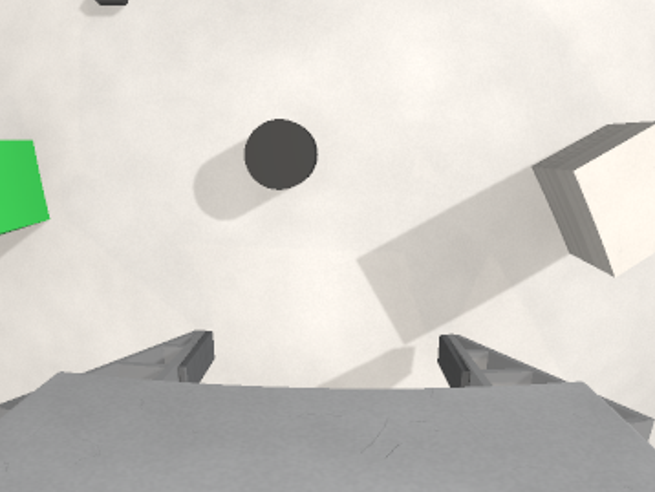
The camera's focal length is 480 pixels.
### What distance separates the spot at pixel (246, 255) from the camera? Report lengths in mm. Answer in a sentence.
The camera sees the spot at pixel (246, 255) at a depth of 156 mm.

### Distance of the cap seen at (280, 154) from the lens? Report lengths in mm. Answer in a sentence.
The camera is separated from the cap seen at (280, 154) by 138 mm.

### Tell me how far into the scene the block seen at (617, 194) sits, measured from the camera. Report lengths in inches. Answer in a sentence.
The block seen at (617, 194) lies at roughly 4.4 in from the camera.

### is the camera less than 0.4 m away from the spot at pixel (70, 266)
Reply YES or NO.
YES.

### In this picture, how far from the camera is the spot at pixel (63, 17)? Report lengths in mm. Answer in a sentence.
Relative to the camera, the spot at pixel (63, 17) sits at a depth of 143 mm.

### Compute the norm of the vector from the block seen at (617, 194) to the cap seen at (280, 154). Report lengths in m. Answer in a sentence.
The 3D distance between the block seen at (617, 194) and the cap seen at (280, 154) comes to 0.095 m.

